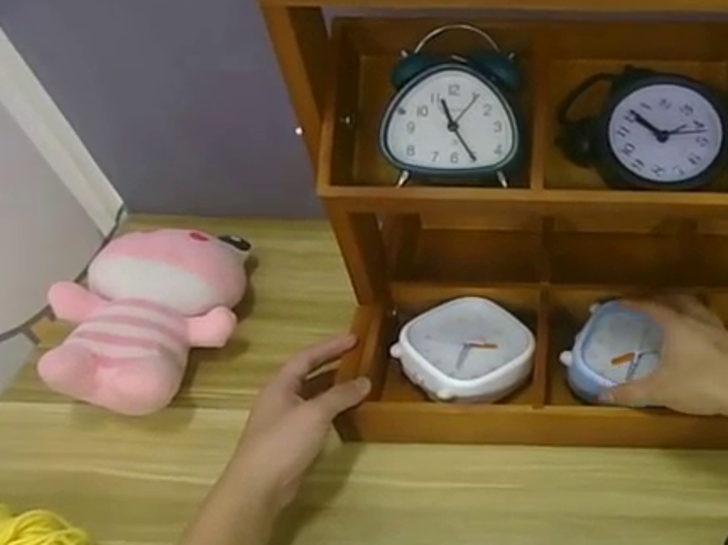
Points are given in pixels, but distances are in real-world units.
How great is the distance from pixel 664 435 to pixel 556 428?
0.08 metres

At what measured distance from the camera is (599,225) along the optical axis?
0.71 metres

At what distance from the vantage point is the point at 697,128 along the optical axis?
1.460 ft

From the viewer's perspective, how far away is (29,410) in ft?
2.20

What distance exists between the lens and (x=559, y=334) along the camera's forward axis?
0.62 m

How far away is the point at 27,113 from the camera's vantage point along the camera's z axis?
2.366ft

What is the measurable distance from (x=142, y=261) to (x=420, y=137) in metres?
0.29

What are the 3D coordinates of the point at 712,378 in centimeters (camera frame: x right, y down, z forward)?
(21.0, 7.4, 43.6)

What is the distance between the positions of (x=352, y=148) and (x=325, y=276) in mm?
210

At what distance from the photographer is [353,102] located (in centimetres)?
52.5

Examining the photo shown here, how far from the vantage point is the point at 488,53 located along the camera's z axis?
46.6 cm

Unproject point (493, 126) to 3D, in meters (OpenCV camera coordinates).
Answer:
(0.077, -0.099, 0.459)

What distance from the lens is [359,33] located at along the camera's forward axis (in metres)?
0.51

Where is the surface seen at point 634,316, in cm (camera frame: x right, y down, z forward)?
(20.7, 3.9, 56.5)

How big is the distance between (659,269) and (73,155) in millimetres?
534

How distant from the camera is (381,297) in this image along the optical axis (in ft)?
2.03
